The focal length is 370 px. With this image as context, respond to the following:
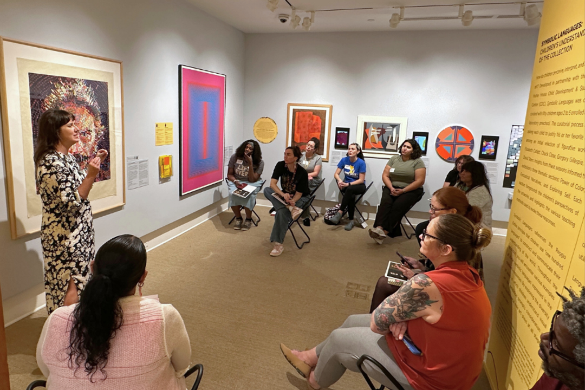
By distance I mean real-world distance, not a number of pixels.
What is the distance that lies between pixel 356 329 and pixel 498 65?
5.11 metres

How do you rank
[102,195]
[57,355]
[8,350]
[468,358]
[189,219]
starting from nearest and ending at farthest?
[57,355] → [468,358] → [8,350] → [102,195] → [189,219]

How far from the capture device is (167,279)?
3.77m

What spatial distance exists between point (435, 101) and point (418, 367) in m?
5.00

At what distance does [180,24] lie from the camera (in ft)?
14.9

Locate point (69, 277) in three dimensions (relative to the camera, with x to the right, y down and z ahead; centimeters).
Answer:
(-152, 56, 250)

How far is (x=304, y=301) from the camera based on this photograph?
137 inches

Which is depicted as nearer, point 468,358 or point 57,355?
point 57,355

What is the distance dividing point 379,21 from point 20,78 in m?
4.42

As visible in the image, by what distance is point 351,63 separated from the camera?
605cm

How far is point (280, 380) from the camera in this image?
8.00 feet

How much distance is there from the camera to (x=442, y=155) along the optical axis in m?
5.90

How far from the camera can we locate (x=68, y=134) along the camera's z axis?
2.43m

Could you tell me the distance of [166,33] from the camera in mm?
4312

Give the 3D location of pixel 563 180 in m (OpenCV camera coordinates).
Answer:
(1.16, -0.06, 1.58)

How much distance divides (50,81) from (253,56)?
4050 mm

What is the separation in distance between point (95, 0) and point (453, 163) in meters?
5.20

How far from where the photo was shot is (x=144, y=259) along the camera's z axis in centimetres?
143

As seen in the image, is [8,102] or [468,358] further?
[8,102]

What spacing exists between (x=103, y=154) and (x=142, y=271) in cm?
165

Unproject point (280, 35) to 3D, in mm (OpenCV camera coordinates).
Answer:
(-208, -2725, 6293)

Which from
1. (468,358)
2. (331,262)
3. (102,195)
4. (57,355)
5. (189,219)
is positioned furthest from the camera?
(189,219)

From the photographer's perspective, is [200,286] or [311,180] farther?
[311,180]
